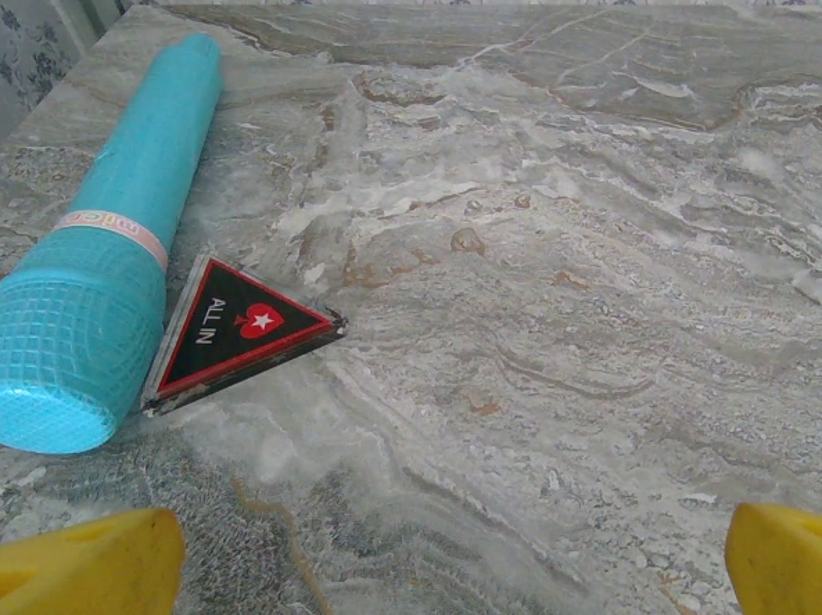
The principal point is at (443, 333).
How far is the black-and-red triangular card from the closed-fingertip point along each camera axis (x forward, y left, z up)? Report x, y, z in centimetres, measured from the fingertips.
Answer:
(9.3, 7.3, 3.7)
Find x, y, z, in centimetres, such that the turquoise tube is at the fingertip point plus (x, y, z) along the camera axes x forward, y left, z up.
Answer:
(5.9, 10.4, 4.3)
